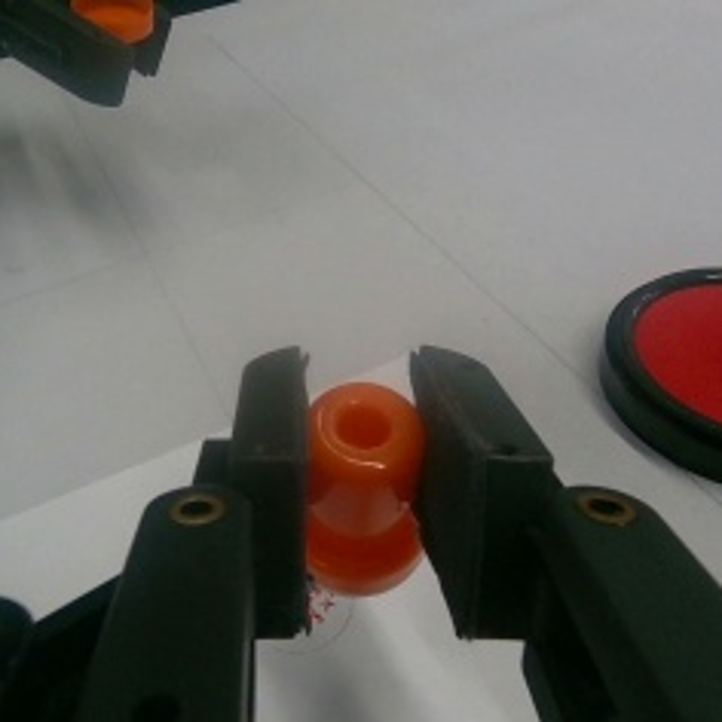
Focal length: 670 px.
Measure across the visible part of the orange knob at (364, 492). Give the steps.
True size ≈ 3.0 cm
Endpoints: (362, 595), (368, 384)
Size in pixels = sqrt((368 - 362)^2 + (595 - 384)^2) = 211 px
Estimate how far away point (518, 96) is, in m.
0.305
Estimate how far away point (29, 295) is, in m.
0.240
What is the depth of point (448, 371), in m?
0.086
